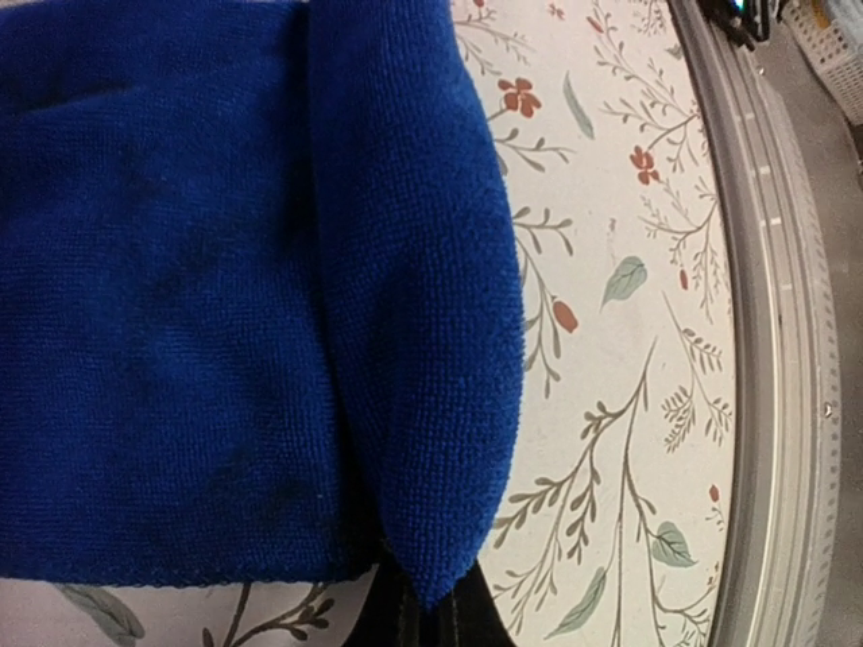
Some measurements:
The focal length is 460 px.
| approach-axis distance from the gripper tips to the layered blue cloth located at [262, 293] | 2 cm. |
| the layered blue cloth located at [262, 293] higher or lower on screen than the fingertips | Higher. |
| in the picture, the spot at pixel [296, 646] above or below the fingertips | Below. |
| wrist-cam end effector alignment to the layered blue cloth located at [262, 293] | Left by 3 cm, up by 5 cm. |
